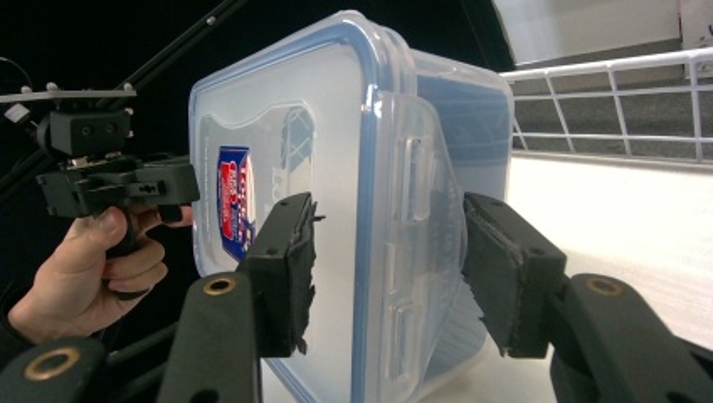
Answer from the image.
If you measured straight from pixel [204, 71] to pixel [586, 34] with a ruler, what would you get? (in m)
1.455 m
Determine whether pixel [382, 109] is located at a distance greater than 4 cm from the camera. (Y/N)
Y
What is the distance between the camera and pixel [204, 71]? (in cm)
106.9 cm
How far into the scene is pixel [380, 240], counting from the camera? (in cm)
8.4 cm
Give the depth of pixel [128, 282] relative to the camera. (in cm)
27.7 cm
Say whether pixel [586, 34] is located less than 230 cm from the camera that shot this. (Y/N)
Y
